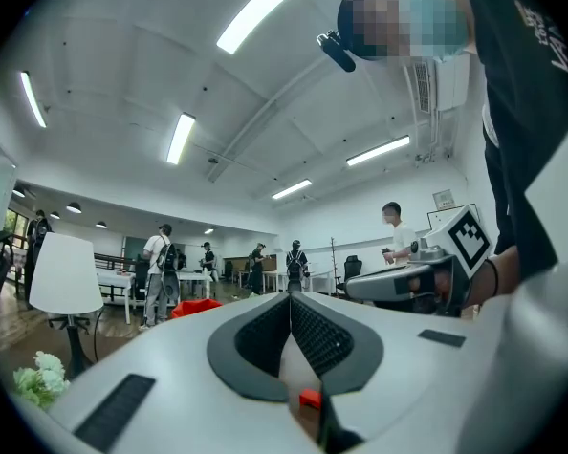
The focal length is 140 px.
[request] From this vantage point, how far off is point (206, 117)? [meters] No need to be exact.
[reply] 2.09 meters
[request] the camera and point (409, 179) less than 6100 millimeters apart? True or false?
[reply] true
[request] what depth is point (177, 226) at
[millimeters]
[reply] 4393 millimeters
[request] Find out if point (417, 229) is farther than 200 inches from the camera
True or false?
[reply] false
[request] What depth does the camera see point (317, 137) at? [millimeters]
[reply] 2636 millimeters
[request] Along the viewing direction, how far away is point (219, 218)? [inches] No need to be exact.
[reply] 152 inches
